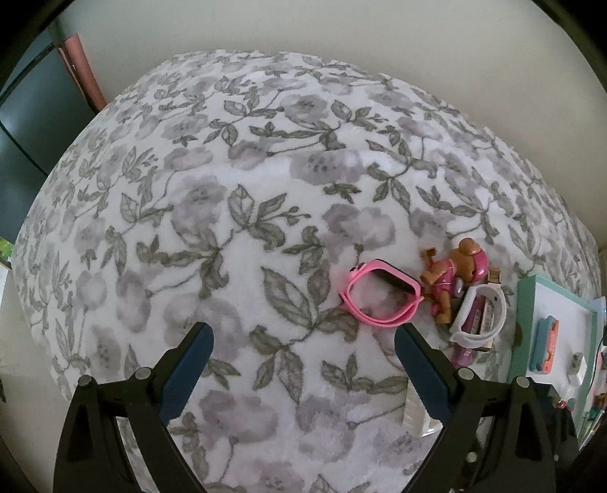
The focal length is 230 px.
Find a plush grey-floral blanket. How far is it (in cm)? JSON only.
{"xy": [226, 192], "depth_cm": 21.6}
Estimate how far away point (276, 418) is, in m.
0.154
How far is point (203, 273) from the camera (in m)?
0.191
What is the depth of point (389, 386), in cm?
16.2
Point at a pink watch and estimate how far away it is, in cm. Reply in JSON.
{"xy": [389, 272], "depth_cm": 17.7}
